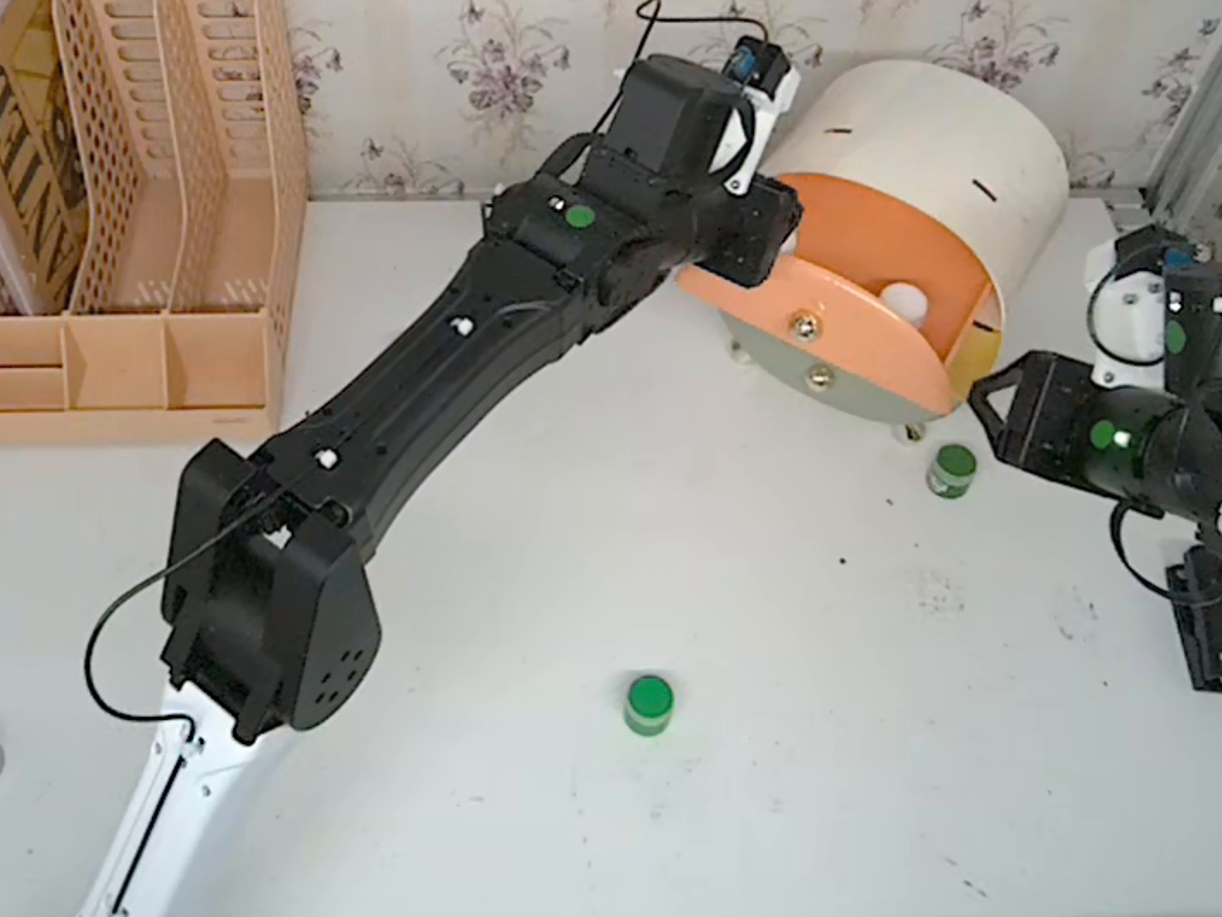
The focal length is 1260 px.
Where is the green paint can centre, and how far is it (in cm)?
(651, 696), 88.1 cm
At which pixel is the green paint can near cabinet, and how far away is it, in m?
(948, 477), 1.002 m
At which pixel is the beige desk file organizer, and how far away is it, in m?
(138, 170), 1.217 m
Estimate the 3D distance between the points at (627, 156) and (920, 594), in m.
0.473
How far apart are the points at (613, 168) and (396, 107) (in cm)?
53.0
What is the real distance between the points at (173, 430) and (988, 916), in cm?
69.4
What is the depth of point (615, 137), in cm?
69.8
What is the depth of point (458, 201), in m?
1.265
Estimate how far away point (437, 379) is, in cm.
60.3
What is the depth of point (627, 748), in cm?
89.2
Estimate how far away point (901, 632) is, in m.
0.950
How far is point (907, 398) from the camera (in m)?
0.858
